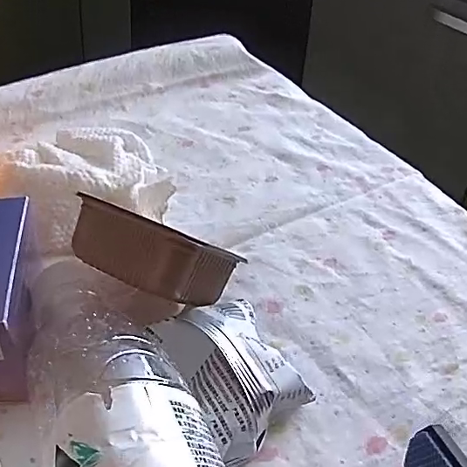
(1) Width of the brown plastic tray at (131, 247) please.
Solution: 1.1 in
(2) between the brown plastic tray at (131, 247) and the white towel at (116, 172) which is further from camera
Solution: the white towel
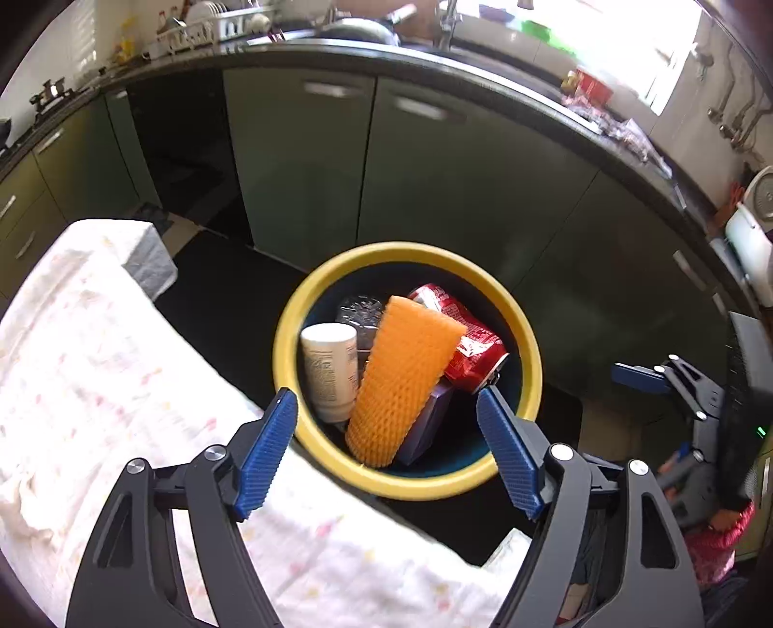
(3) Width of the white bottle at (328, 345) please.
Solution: 1.7 in
